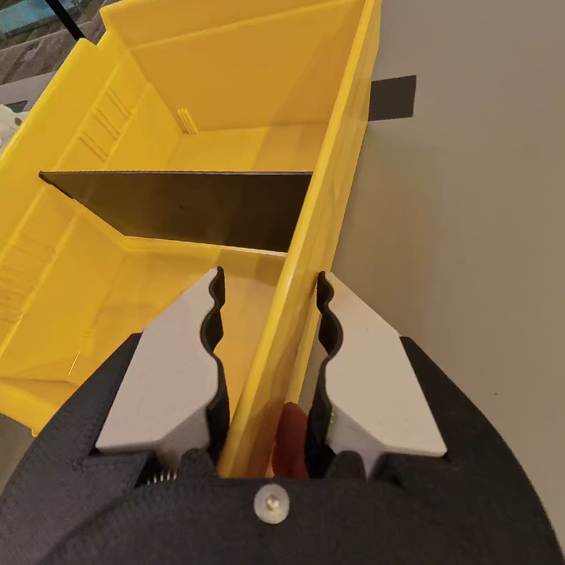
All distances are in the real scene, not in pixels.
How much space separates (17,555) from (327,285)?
107 mm

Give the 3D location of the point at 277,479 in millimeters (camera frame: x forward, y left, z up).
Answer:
(51, 1, -36)

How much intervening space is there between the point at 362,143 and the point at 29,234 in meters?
0.242

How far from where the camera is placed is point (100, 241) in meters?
0.235

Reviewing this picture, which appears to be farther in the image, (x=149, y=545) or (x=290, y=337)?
(x=290, y=337)

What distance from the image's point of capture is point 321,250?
143 millimetres

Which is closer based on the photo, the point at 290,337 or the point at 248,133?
the point at 290,337

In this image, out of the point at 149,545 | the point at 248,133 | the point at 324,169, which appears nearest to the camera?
the point at 149,545

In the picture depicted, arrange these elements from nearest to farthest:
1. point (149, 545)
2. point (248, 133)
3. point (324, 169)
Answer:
point (149, 545)
point (324, 169)
point (248, 133)

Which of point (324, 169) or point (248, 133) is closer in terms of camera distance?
point (324, 169)

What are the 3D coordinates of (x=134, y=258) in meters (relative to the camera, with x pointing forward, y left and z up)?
(0.251, 0.128, 0.020)

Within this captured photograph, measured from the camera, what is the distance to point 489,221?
18.9 cm

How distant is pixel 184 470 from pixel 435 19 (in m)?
0.385

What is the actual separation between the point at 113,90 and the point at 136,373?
260 millimetres

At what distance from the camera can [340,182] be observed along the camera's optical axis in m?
0.157

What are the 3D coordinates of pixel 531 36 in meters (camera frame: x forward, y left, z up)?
(0.244, -0.187, 0.185)

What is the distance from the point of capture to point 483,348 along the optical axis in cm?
16.0

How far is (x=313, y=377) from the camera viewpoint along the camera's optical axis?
17.6cm

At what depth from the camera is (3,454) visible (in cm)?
21.0

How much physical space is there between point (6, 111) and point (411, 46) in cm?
48.3

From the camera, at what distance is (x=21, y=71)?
265.9cm

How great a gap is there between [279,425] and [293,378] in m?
0.022

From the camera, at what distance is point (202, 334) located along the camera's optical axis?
0.090m
